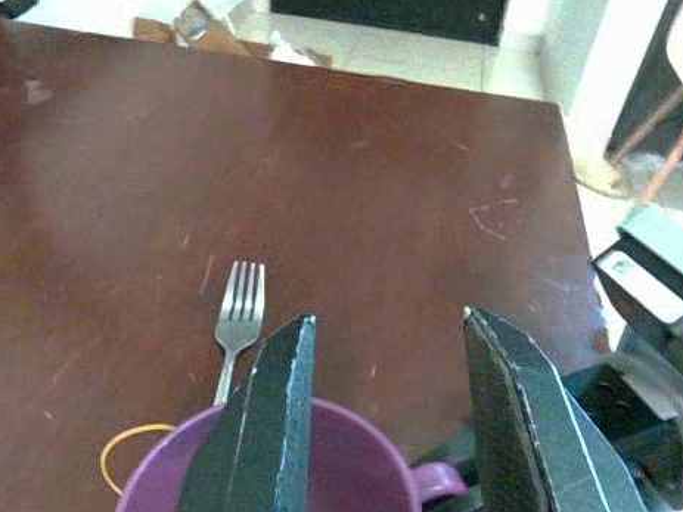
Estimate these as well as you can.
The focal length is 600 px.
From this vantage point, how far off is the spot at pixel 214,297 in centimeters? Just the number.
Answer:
38
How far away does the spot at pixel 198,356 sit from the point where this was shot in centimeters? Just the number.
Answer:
34
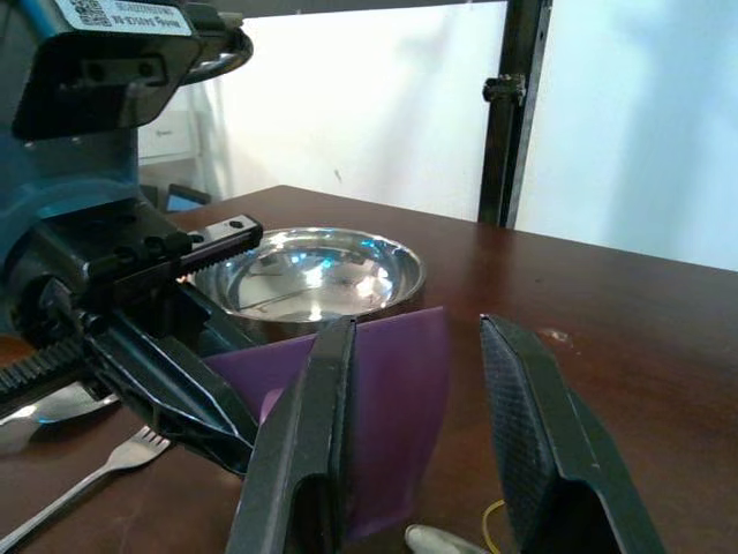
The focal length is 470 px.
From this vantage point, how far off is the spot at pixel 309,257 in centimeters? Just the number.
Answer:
38
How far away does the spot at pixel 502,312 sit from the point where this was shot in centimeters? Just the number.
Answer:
43
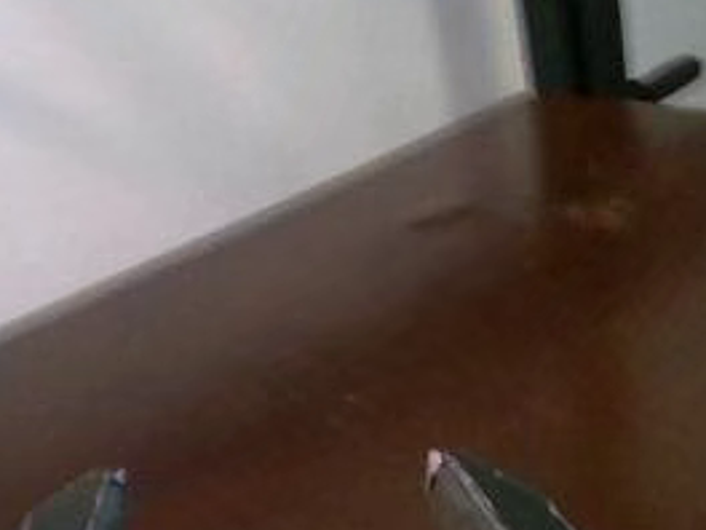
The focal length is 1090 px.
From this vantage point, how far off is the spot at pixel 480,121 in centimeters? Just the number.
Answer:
80
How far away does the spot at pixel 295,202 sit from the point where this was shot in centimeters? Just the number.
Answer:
71
